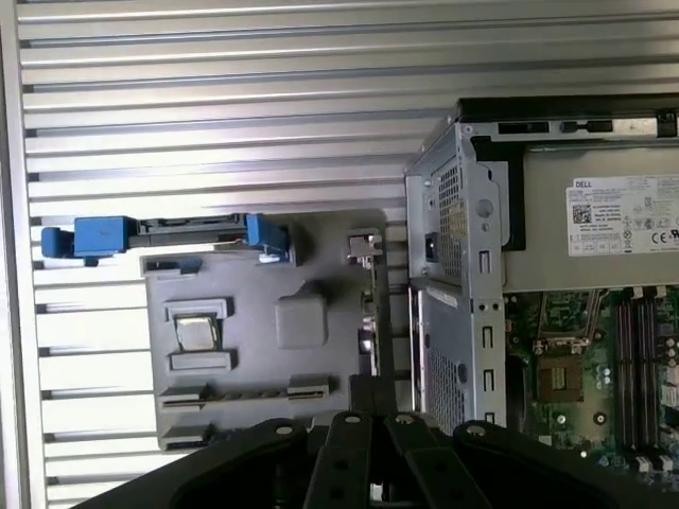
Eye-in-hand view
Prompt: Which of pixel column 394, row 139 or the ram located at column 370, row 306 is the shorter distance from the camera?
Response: The ram located at column 370, row 306.

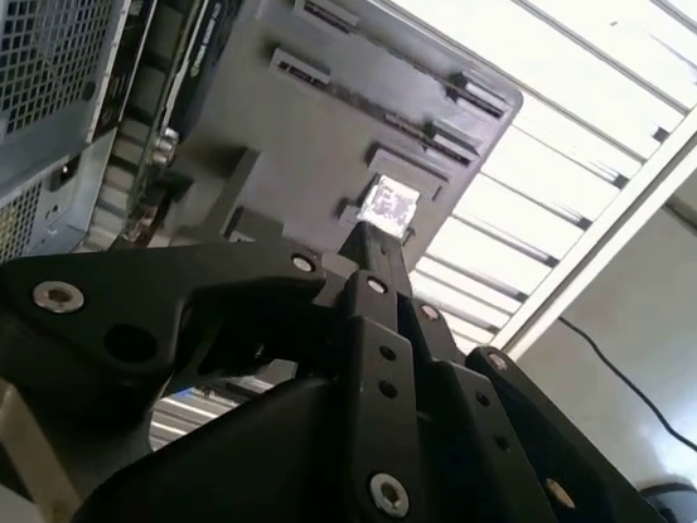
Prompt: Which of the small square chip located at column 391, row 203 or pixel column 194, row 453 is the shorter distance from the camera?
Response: Pixel column 194, row 453.

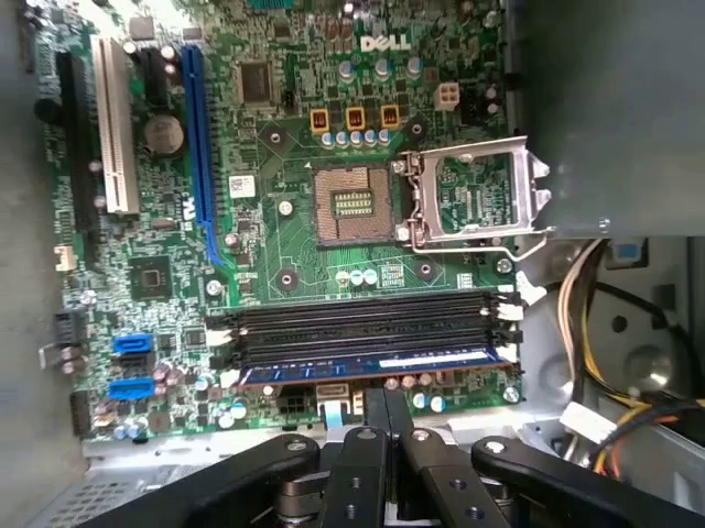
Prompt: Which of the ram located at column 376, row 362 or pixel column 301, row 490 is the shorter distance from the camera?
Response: Pixel column 301, row 490.

